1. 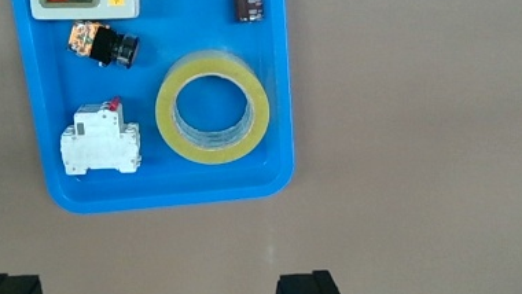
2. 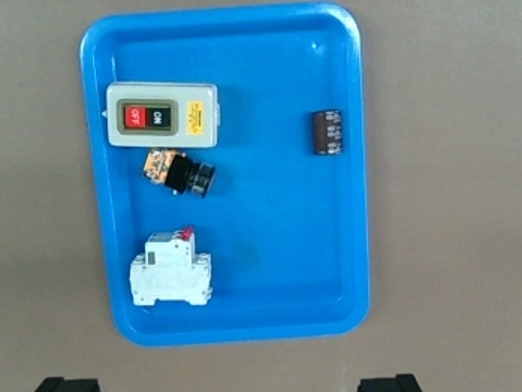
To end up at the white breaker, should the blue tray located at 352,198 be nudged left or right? Left
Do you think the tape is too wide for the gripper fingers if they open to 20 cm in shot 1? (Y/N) N
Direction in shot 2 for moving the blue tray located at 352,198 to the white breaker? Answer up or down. Down
